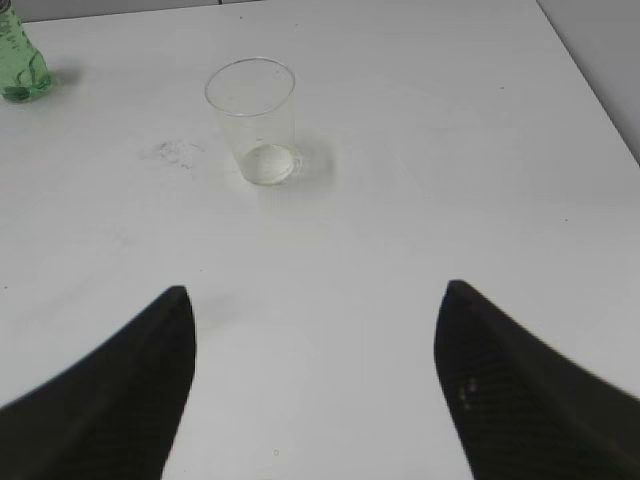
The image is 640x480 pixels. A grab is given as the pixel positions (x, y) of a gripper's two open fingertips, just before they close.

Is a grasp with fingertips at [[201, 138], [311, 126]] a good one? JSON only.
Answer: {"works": true}

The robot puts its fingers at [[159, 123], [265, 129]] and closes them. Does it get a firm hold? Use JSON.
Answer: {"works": false, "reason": "finger_hits_object"}

